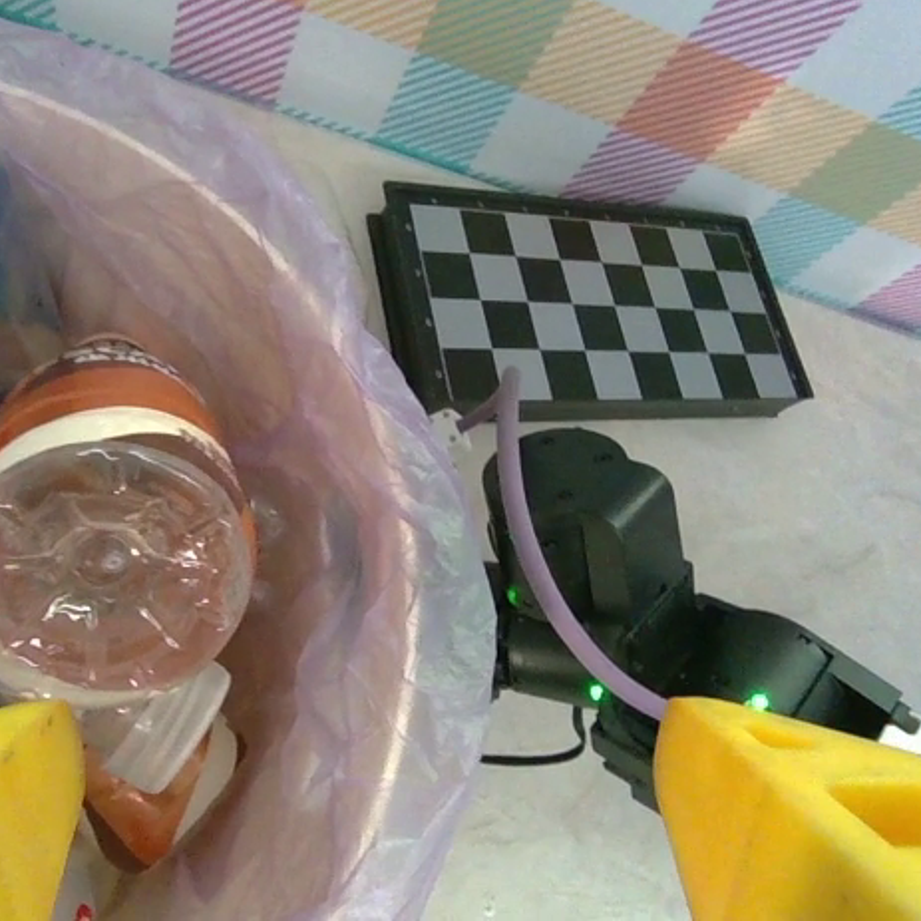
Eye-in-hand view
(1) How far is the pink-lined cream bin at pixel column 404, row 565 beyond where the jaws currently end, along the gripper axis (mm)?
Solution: 81 millimeters
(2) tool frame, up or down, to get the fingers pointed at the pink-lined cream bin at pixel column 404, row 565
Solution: down
